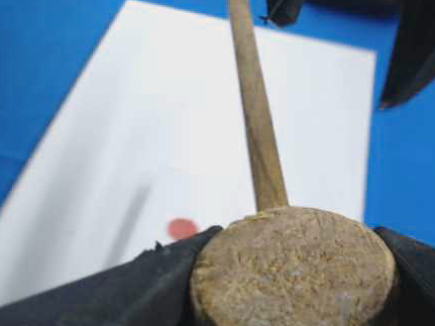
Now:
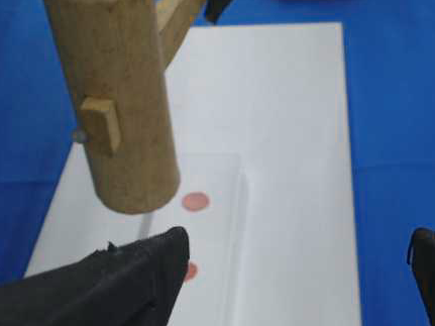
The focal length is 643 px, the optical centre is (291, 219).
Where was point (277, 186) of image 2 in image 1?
hidden
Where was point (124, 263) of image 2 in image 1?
on the gripper
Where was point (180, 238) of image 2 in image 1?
on the gripper
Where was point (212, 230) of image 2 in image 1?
hidden
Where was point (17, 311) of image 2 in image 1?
on the gripper
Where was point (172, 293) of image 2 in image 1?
on the gripper
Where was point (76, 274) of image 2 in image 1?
on the gripper
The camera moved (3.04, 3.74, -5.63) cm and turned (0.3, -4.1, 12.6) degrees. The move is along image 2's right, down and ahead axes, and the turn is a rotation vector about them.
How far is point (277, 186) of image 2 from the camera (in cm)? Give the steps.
Same point in image 1: hidden, so can't triangulate
Estimated depth: about 48.4 cm
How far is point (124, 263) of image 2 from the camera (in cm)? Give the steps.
Same point in image 1: it moves with the camera, so can't triangulate
Estimated depth: about 12.8 cm
